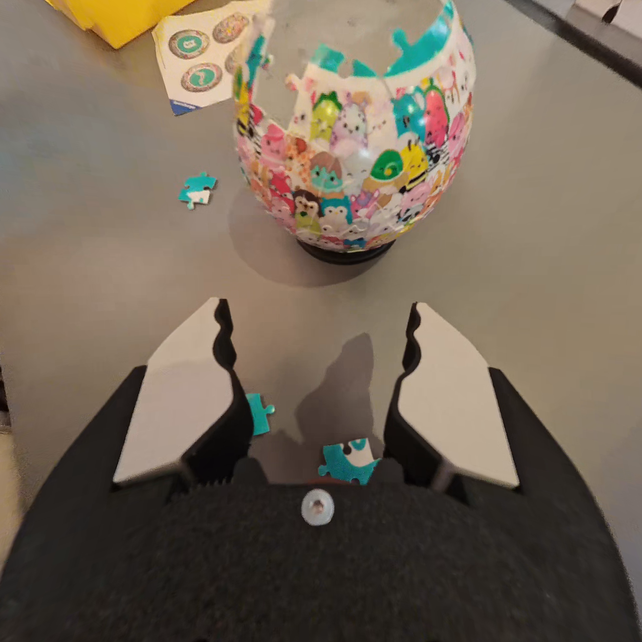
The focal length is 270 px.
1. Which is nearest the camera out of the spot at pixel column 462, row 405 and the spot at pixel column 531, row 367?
spot at pixel column 462, row 405
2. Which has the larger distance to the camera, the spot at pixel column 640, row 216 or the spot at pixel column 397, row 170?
spot at pixel column 640, row 216
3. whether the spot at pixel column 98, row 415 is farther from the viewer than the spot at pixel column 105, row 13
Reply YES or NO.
NO
